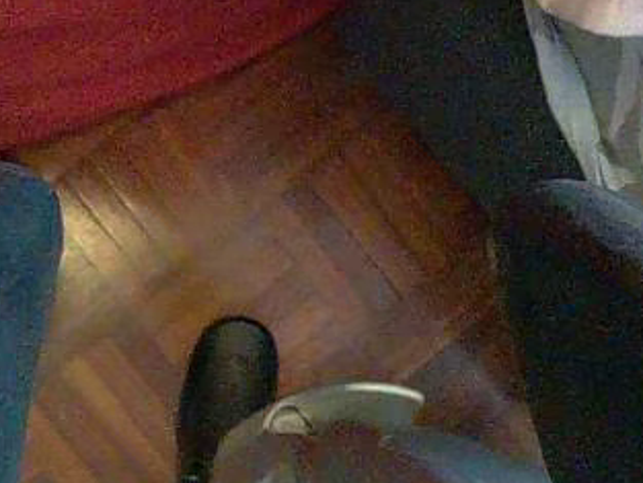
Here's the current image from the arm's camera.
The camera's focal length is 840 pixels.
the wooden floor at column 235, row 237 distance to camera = 66 cm.
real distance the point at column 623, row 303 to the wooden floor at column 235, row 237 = 59 cm.
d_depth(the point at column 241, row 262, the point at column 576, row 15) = 35 cm.
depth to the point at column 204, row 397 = 62 cm.
